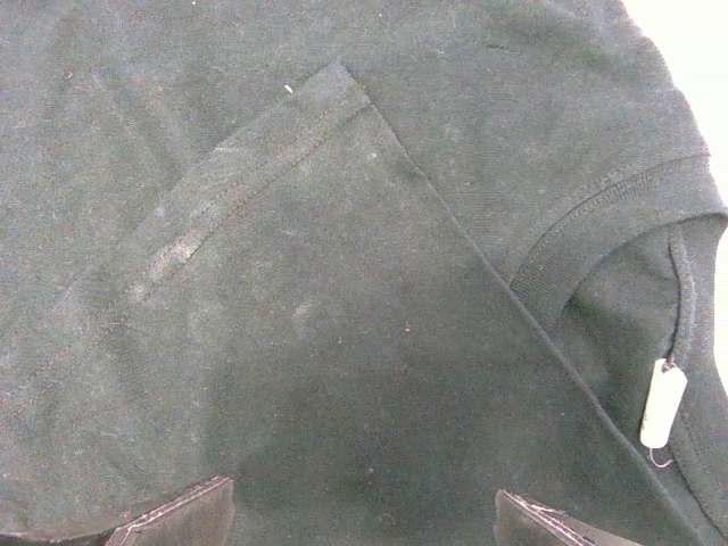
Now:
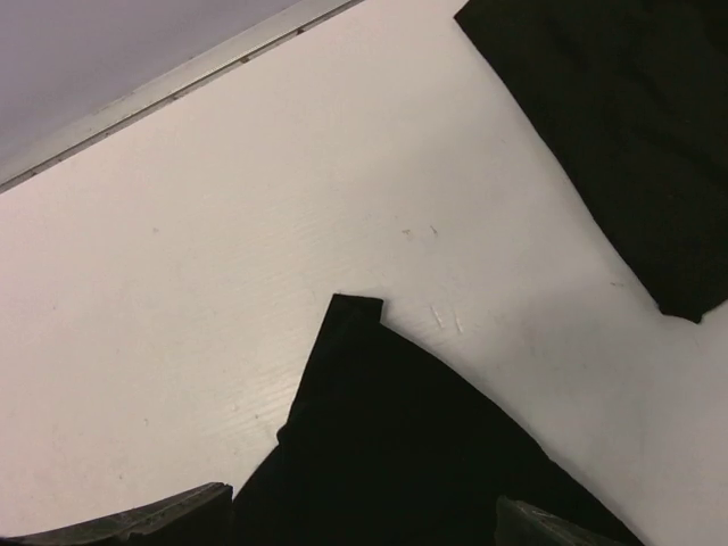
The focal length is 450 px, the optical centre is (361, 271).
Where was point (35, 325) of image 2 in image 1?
out of view
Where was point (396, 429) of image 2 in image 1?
out of view
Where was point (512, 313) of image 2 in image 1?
out of view
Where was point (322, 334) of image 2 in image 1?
out of view
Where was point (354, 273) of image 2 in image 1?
out of view
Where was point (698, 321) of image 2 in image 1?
out of view
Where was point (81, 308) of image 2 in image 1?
out of view
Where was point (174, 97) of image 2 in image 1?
out of view
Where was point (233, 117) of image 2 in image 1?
out of view
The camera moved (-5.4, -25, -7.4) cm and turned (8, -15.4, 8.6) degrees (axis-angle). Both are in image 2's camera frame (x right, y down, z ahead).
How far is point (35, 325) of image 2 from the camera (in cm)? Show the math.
Same point in image 1: out of view, so can't triangulate
Depth by eye: about 30.8 cm
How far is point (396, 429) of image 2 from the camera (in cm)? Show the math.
Same point in image 1: out of view, so can't triangulate
Depth by eye: about 24.4 cm
